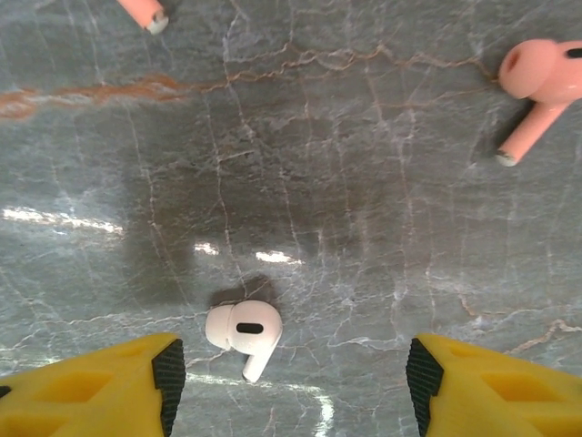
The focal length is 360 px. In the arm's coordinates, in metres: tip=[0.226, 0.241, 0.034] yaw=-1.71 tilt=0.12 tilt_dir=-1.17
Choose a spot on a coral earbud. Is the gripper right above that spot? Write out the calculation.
Coral earbud: pixel (541, 86)
Going straight down, the gripper lands at: (288, 301)
Error right in the picture ≈ 0.062 m
Error up in the picture ≈ 0.064 m
Picture right, in the arm's axes = (cos(yaw), sin(yaw)) = (cos(-1.71), sin(-1.71)) = (-0.139, -0.990)
Picture up, in the arm's axes = (-sin(yaw), cos(yaw)) = (0.990, -0.139)
Move = error right × picture right + error up × picture up = 0.062 × (-0.139, -0.990) + 0.064 × (0.990, -0.139) = (0.055, -0.070) m
Target = tip + move = (0.226, 0.241) + (0.055, -0.070) = (0.281, 0.171) m
Length of the move = √(0.055² + (-0.070)²) = 0.089 m
Lined up (within 0.02 m)? 0.089 ≥ 0.02, so no
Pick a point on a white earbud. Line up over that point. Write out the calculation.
White earbud: pixel (243, 332)
Going straight down, the gripper lands at: (288, 301)
Error right in the picture ≈ -0.014 m
Error up in the picture ≈ -0.001 m
Picture right, in the arm's axes = (cos(yaw), sin(yaw)) = (cos(-1.71), sin(-1.71)) = (-0.139, -0.990)
Picture up, in the arm's axes = (-sin(yaw), cos(yaw)) = (0.990, -0.139)
Move = error right × picture right + error up × picture up = -0.014 × (-0.139, -0.990) + (-0.001) × (0.990, -0.139) = (0.001, 0.014) m
Target = tip + move = (0.226, 0.241) + (0.001, 0.014) = (0.227, 0.255) m
Length of the move = √(0.001² + 0.014²) = 0.014 m
Lined up to begin with (within 0.02 m)? 0.014 < 0.02, so yes
